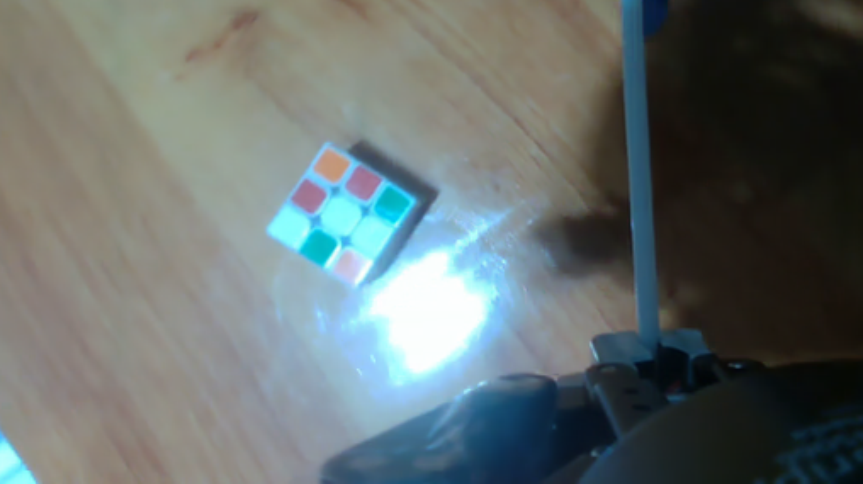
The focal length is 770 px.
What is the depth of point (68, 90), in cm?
44.4
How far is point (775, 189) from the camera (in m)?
0.443
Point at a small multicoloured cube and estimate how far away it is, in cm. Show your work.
Position in the image: (344, 219)
Edges: (296, 185), (393, 250)
Apparent span = √((393 - 296)² + (250 - 185)²) = 117 px
Physical span ≈ 5.8 cm
Depth = focal length · physical span / apparent span = 770 · 5.8 / 117 = 38.2 cm
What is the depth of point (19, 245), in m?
0.439
